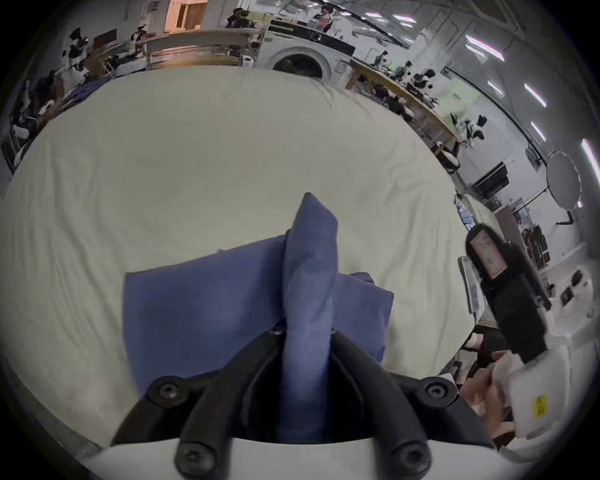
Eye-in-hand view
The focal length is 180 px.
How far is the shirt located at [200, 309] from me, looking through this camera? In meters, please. approx. 0.119 m
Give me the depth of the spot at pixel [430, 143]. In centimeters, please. approx. 329.0 cm
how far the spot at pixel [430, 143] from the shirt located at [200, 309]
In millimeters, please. approx. 5241 mm
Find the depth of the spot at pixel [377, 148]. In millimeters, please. approx. 419 mm
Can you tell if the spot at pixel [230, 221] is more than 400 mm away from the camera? no
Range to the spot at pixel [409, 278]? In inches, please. approx. 10.2 in
